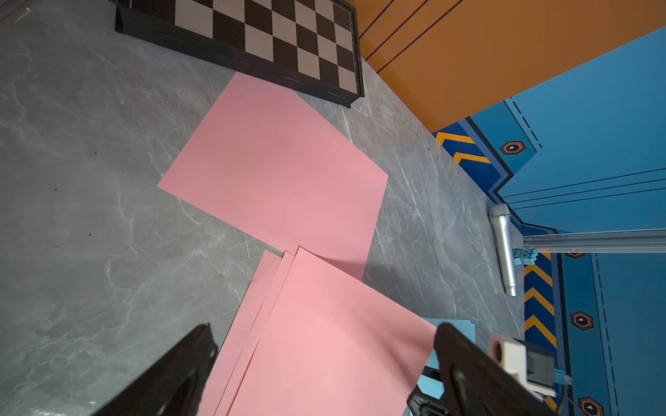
Operator: What advance is still needed to bring the fingertips level with the black-and-grey checkered board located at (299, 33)?
Robot: I'd say 33.2 cm.
Operator: If I want the fingers aimed exactly at the black-and-grey checkered board, how do I shift them without going forward?
Robot: Needs 3.7 cm left and 14.1 cm up to point at the black-and-grey checkered board.
Operator: What is the lateral distance, with direction, from the gripper tips to the pink sheet located at (267, 269)?
Robot: Looks like 7.3 cm left.
Operator: lateral delta fingertips to the pink paper located at (267, 166)
Robot: About 7.8 cm left, I think.
